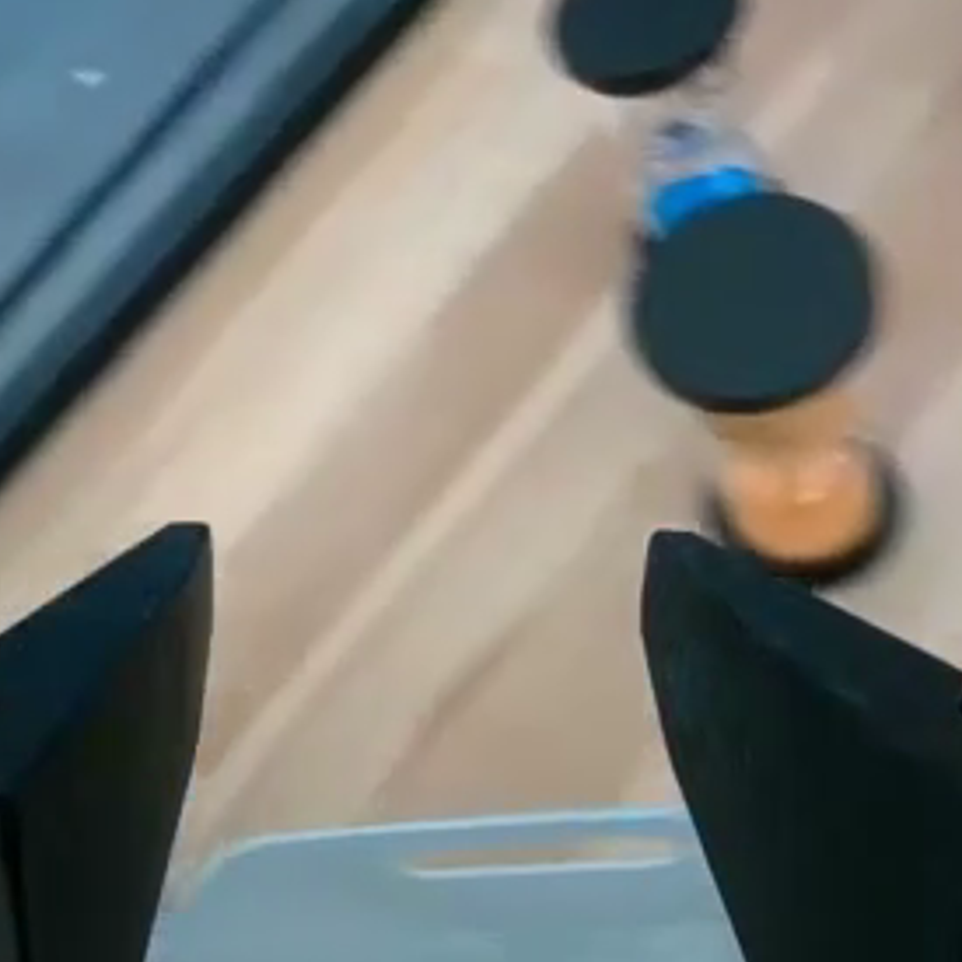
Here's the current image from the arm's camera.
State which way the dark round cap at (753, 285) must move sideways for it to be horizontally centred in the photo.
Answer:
Left.
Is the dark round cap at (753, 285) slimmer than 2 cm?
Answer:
No.
